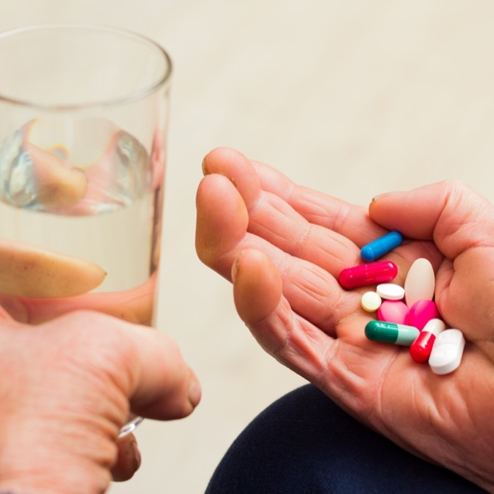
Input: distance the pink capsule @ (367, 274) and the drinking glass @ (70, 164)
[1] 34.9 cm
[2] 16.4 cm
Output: 2
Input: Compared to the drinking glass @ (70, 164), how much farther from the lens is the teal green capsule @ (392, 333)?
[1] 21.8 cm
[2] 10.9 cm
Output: 2
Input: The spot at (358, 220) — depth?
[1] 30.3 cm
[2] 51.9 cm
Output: 2
